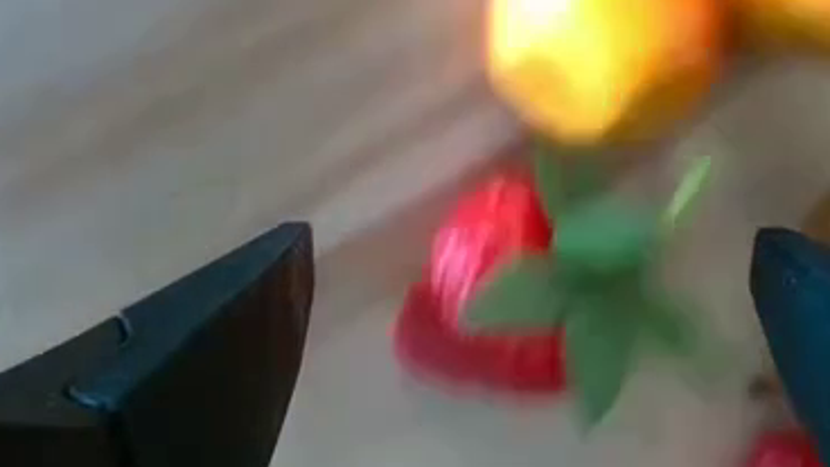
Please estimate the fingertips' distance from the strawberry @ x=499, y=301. 1.7 cm
